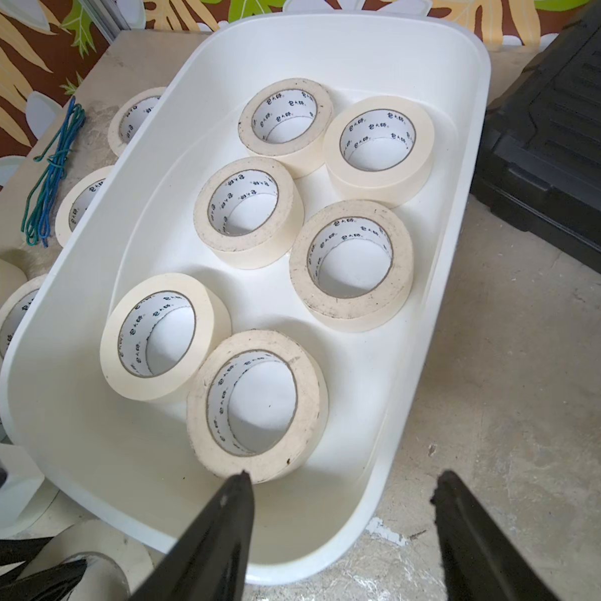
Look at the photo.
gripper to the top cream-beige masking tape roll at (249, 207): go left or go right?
left

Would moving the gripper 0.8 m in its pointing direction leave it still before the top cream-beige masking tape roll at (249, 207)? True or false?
false

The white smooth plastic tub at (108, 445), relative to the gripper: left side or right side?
left

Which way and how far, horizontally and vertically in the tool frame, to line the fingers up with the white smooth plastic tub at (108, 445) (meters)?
left 0.197 m and down 0.144 m

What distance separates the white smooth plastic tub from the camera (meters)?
0.287 m

